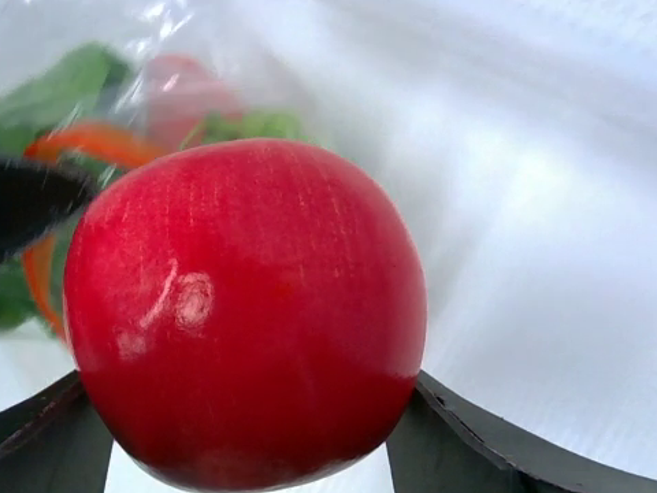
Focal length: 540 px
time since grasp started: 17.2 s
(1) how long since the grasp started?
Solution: The grasp started 17.2 s ago.
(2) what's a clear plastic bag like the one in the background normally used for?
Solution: Holding and storing things, such as food
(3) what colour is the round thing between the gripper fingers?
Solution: Bright red
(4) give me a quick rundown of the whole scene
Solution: A shiny red, rounded object that looks like a fruit or vegetable is held between dark gripper fingers close to the camera. Behind it, blurry, is a clear plastic bag with green, orange and pinkish-red items in it. The rest of the background is a pale white surface.
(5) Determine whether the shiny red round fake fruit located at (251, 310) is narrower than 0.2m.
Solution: yep
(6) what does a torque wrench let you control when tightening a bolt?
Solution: How much torque is applied
